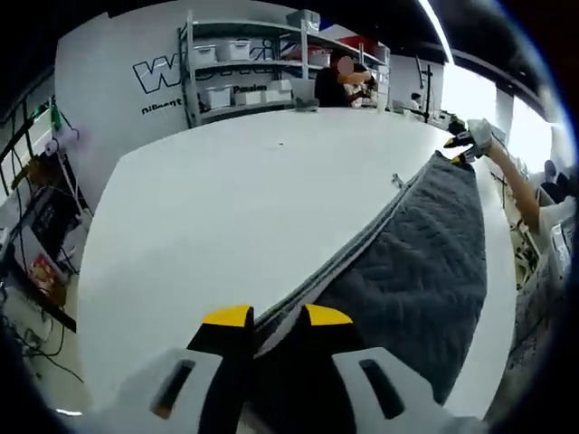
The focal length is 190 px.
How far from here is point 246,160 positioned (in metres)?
0.38

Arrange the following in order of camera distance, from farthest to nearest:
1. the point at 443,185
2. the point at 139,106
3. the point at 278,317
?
the point at 139,106, the point at 443,185, the point at 278,317

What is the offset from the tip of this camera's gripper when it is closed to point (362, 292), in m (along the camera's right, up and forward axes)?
(0.068, -0.011, 0.014)

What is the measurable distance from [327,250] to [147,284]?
0.643 ft

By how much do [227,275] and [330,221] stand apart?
5.27 inches

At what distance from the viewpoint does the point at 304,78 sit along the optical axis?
6.701 ft

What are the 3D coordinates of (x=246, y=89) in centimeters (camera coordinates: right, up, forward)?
(-53.0, 186.8, 229.4)

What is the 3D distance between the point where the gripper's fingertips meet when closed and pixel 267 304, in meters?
0.03

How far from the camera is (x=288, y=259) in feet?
0.60

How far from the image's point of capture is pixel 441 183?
11.59 inches

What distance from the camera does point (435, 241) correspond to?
178 mm

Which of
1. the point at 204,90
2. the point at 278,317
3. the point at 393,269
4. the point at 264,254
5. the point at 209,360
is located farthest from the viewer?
the point at 204,90

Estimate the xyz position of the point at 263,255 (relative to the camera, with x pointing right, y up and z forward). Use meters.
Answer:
(-0.019, -0.038, 0.189)

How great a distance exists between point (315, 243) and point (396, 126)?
3.133ft

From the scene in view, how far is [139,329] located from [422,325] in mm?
246

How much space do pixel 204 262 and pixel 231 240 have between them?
3.9cm

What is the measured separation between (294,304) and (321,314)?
1.72 inches

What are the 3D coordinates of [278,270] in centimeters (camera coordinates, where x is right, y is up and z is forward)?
(-0.4, -4.9, 17.5)

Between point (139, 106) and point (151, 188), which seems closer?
point (151, 188)

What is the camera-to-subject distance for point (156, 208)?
26.3 centimetres

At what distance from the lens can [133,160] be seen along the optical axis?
51.5 centimetres

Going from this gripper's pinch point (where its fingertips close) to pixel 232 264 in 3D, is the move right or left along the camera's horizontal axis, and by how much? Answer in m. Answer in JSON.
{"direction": "left", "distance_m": 0.047}

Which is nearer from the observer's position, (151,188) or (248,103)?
(151,188)

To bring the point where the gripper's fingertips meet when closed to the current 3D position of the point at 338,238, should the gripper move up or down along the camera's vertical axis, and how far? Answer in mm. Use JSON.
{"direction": "up", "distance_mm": 28}

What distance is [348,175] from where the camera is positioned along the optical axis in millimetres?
319

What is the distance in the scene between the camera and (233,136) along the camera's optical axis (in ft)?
1.83

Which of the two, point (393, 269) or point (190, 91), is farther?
point (190, 91)
